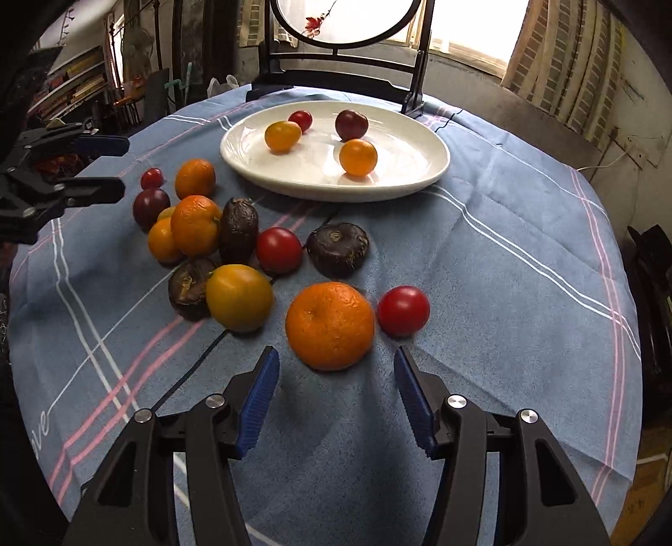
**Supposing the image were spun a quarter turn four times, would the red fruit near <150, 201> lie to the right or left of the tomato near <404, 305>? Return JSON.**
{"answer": "left"}

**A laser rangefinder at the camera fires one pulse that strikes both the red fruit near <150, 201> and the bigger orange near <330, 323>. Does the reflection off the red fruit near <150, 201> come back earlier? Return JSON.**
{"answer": "no"}

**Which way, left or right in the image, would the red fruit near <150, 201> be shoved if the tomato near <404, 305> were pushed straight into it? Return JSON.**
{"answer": "left"}

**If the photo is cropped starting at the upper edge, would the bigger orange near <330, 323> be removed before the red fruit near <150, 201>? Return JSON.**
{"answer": "no"}

